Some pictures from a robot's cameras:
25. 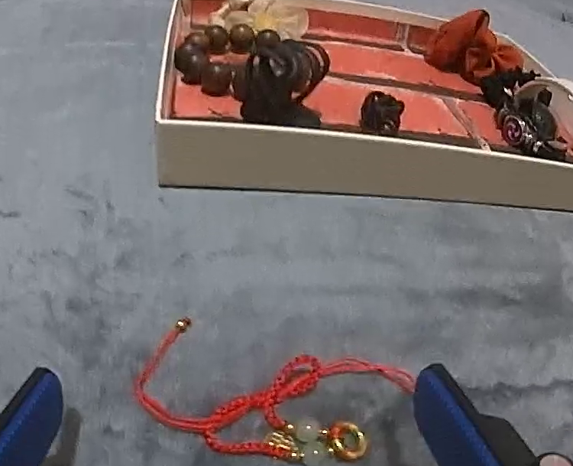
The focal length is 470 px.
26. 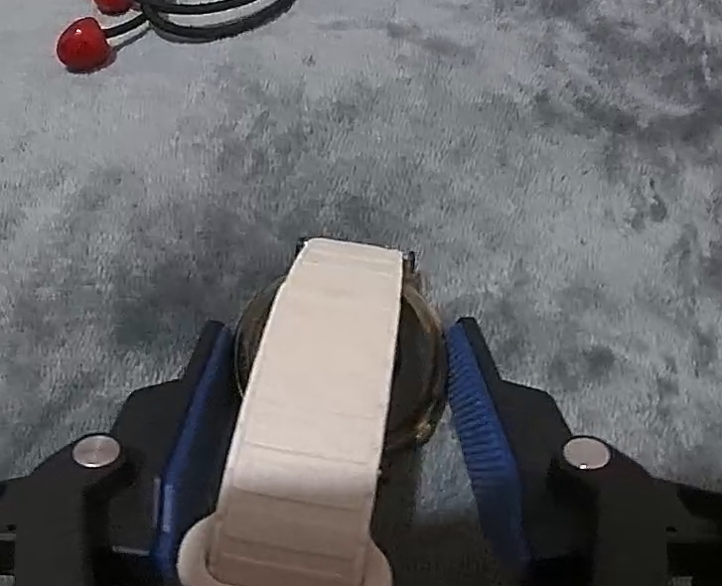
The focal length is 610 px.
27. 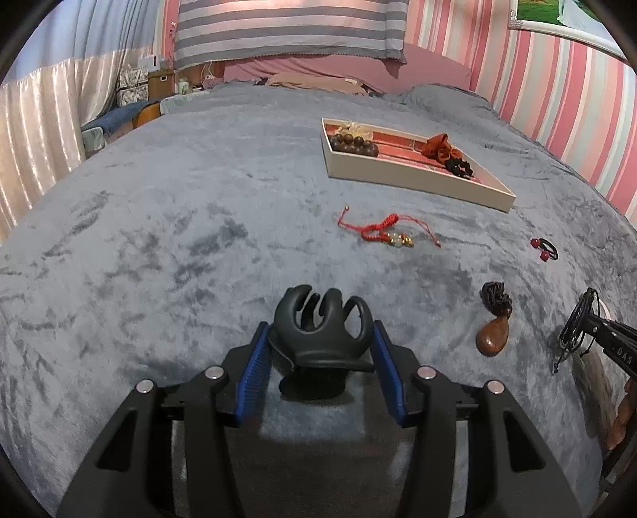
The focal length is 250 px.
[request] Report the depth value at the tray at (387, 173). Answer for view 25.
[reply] 223 mm
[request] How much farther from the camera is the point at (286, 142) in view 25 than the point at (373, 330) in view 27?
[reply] 96 mm
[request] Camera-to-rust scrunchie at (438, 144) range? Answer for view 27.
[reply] 426 mm
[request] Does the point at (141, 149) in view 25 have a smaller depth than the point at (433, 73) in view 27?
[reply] yes
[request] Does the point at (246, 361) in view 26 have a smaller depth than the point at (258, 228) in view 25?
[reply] yes
